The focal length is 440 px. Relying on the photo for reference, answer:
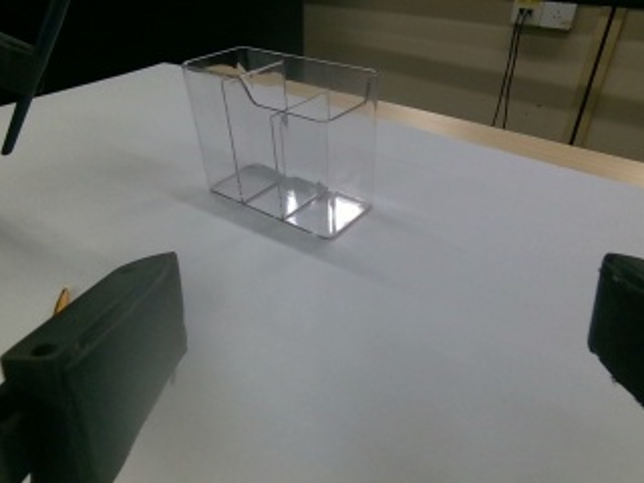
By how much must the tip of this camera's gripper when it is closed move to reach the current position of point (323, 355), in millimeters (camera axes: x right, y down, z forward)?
(-14, 51, 110)

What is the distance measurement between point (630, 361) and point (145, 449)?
7.18 inches

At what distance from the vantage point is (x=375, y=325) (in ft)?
0.776

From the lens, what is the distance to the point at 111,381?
0.067 meters

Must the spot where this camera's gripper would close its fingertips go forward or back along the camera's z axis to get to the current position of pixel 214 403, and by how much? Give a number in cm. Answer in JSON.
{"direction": "forward", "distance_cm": 9.1}

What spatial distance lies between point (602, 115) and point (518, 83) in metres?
0.271

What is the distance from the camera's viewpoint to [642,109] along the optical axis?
1.204 metres

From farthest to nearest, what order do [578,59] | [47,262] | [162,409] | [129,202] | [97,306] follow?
[578,59]
[129,202]
[47,262]
[162,409]
[97,306]

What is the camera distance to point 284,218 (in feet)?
1.033

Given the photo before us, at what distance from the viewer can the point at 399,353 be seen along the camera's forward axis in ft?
0.724

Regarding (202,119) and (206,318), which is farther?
(202,119)

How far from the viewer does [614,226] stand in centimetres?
30.0

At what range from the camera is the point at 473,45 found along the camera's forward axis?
1382 mm

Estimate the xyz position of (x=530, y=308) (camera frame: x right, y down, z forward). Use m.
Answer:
(0.118, 0.038, 0.240)

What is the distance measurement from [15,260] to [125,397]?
28.3cm

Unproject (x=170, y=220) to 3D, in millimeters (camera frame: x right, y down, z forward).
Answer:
(-112, -16, 329)

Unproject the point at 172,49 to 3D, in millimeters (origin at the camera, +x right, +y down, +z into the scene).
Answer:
(-382, -492, 1134)

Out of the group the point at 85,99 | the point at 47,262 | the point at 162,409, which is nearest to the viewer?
the point at 162,409

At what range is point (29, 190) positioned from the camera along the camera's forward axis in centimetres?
37.2

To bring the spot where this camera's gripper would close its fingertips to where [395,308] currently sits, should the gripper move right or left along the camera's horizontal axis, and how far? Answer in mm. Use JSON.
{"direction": "right", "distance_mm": 27}

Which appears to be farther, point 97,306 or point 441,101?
point 441,101

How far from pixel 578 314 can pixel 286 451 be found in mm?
172

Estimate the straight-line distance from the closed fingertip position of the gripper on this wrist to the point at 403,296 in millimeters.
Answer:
148

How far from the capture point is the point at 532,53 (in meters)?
1.297

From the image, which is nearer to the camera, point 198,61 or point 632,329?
point 632,329

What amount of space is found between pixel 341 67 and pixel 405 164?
0.401 feet

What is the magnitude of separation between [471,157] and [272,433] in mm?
301
